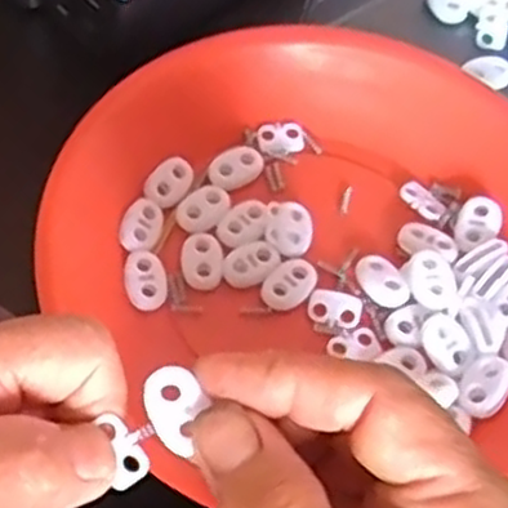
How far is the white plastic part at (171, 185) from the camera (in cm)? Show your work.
Endpoints: (185, 160), (149, 199)
Real span ~ 2.1 cm
Span in pixels = sqrt((185 - 149)**2 + (199 - 160)**2) = 53 px
Focal length ~ 880 px
Depth = focal length * real span / span in pixels = 880 * 2.1 / 53 = 34.9 cm
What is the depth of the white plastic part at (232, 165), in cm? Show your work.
Endpoints: (207, 168), (263, 168)
Real span ~ 2.2 cm
Span in pixels = 263 - 207 = 56 px
Depth = focal length * real span / span in pixels = 880 * 2.2 / 56 = 34.6 cm
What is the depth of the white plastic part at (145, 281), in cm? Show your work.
Endpoints: (145, 250), (145, 312)
Real span ~ 2.2 cm
Span in pixels = 312 - 250 = 62 px
Depth = focal length * real span / span in pixels = 880 * 2.2 / 62 = 31.2 cm
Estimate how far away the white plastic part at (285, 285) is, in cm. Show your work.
Endpoints: (267, 307), (310, 264)
Real span ~ 2.2 cm
Span in pixels = sqrt((310 - 267)**2 + (307 - 264)**2) = 61 px
Depth = focal length * real span / span in pixels = 880 * 2.2 / 61 = 31.7 cm
